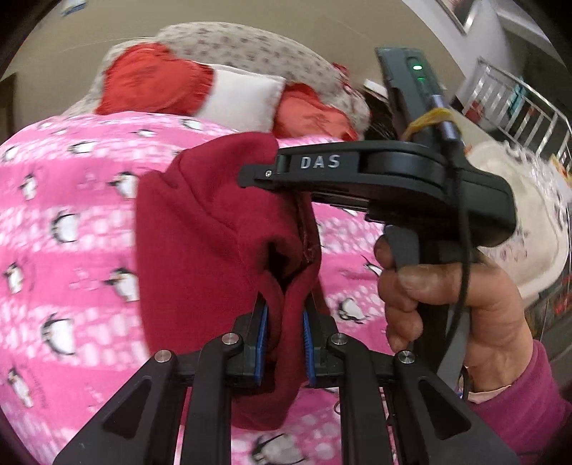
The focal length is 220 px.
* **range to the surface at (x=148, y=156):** 0.268 metres.
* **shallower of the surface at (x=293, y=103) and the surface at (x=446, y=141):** The surface at (x=446, y=141).
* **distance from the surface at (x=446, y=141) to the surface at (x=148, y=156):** 0.352 metres.
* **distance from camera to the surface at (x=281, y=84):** 0.727 metres.
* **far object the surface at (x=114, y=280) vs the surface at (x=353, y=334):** The surface at (x=353, y=334).
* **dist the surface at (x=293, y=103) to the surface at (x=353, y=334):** 0.865 metres.
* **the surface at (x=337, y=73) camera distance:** 0.833 metres.
